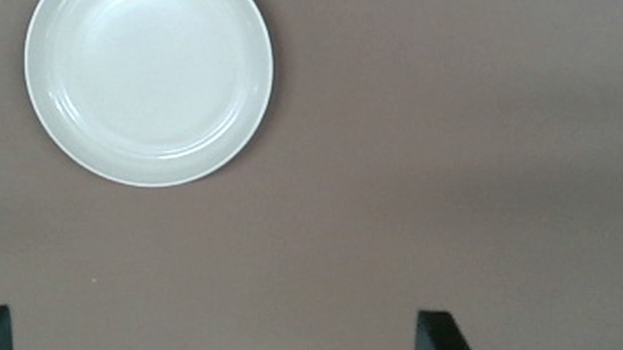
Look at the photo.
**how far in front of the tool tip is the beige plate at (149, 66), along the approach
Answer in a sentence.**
The forward offset of the beige plate from the gripper's fingertips along the approach axis is 0.407 m.

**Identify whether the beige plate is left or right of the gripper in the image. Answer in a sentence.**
To line up with the beige plate, the gripper must shift left.

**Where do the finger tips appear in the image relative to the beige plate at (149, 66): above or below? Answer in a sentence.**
In the image, the finger tips are below the beige plate at (149, 66).

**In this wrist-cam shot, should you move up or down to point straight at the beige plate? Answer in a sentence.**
In the gripper's camera frame, the direction toward the beige plate is up.

